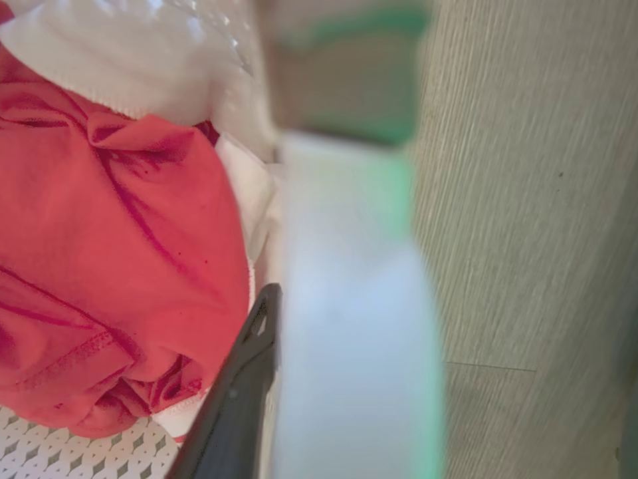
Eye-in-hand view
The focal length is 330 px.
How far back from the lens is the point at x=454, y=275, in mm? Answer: 224
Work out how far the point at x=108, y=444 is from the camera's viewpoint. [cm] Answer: 17.1
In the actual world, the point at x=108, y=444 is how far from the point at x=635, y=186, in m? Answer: 0.330
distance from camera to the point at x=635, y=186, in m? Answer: 0.196
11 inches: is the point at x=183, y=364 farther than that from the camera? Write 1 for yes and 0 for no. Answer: 0
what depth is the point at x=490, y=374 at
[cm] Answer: 26.1
